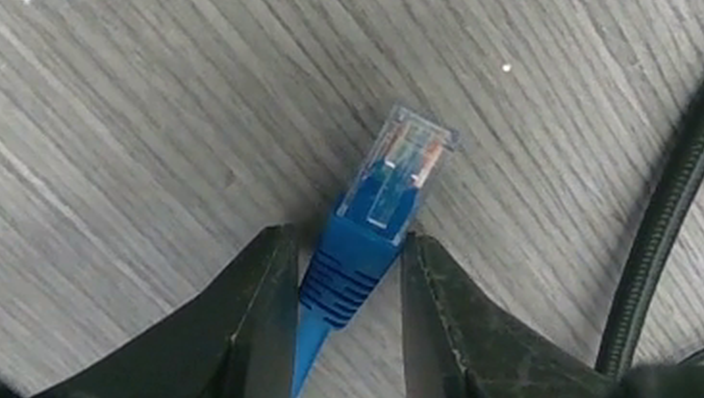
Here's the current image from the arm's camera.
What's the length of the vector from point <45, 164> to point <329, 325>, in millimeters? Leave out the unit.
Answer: 58
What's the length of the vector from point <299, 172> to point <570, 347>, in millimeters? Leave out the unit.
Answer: 65
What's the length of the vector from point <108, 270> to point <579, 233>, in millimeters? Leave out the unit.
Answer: 88
